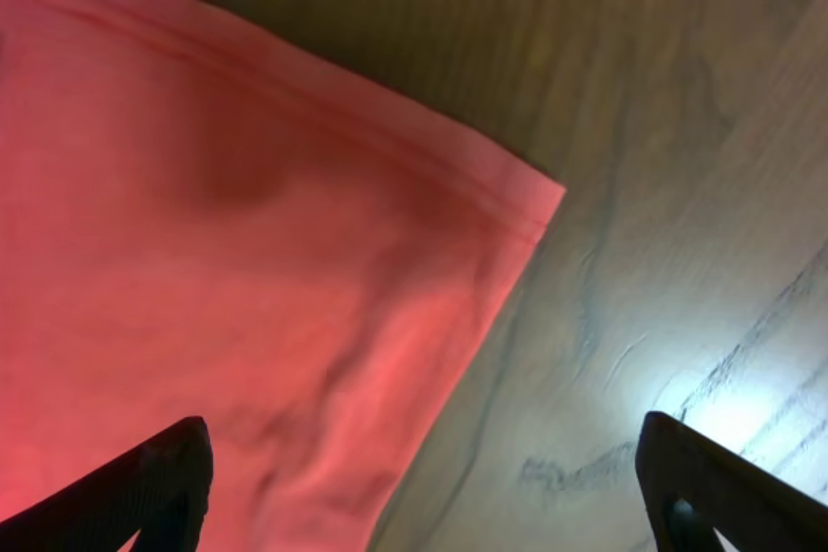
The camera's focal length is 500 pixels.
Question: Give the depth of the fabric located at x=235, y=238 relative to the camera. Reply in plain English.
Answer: Its depth is about 172 mm.

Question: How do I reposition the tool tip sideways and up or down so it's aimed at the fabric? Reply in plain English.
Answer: Approximately 64 mm to the left and 11 mm up.

